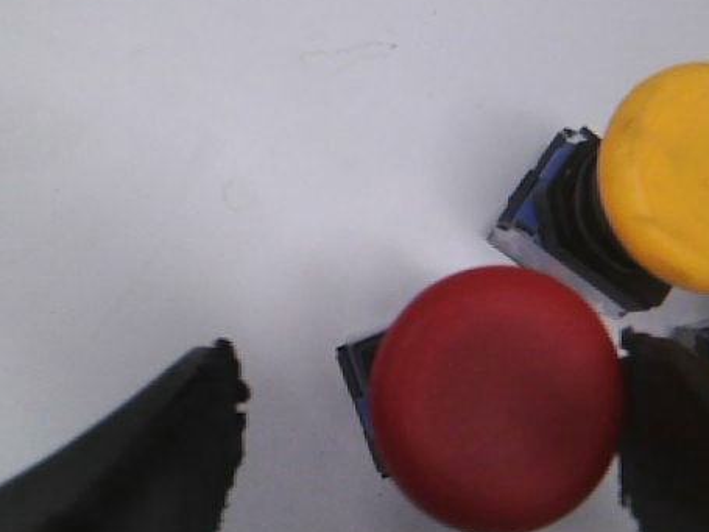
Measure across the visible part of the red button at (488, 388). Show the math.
Real span: about 3.8 cm
Endpoints: (448, 276), (538, 528)
Span in pixels = sqrt((538 - 448)^2 + (528 - 276)^2) = 268 px
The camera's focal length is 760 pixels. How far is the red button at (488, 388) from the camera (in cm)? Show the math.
Depth = focal length * real span / span in pixels = 760 * 3.8 / 268 = 10.8 cm
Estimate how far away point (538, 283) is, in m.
0.116
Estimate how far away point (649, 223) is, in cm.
12.1
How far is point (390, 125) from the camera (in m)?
0.192
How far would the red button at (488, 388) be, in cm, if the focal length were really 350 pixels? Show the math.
Depth = focal length * real span / span in pixels = 350 * 3.8 / 268 = 5.0 cm
